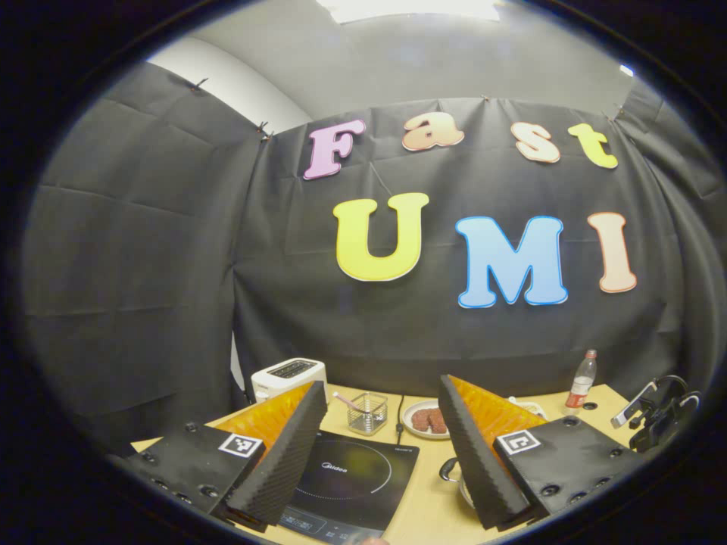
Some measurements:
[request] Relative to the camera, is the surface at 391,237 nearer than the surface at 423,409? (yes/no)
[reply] no
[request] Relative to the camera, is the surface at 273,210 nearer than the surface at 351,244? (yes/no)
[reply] no
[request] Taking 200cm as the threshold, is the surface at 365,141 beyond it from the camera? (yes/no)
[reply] no
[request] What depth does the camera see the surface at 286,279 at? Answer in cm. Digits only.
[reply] 98.7
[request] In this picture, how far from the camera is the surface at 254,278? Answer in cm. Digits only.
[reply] 104.0
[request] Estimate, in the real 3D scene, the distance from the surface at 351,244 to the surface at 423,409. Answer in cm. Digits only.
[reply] 70.6
